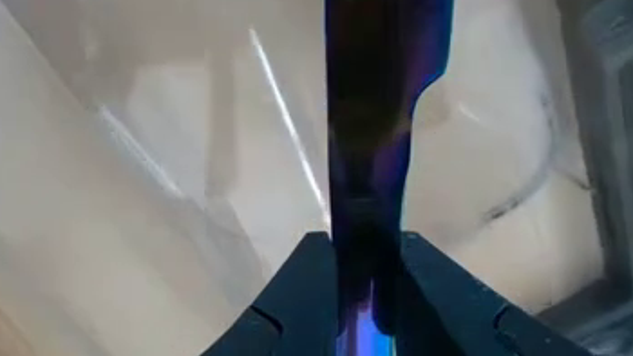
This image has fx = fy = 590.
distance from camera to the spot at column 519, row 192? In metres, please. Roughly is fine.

Estimated at 0.24 m.

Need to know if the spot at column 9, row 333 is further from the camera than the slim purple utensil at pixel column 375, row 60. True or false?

true

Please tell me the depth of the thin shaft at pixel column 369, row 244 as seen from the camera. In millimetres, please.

93 mm.

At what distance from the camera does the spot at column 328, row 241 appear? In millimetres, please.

Close to 101 mm.

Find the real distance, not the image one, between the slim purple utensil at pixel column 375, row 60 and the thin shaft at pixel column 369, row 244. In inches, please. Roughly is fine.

Somewhere around 1 in.

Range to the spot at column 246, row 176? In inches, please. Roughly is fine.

Its depth is about 8 in.

